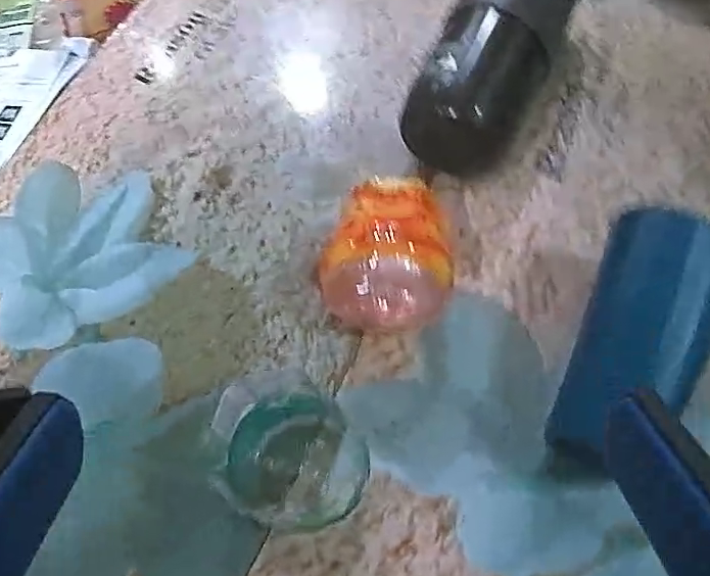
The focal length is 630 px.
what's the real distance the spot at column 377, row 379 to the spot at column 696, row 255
6.5 inches
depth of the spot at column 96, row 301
14.3 inches
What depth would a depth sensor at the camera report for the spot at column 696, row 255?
9.7 inches
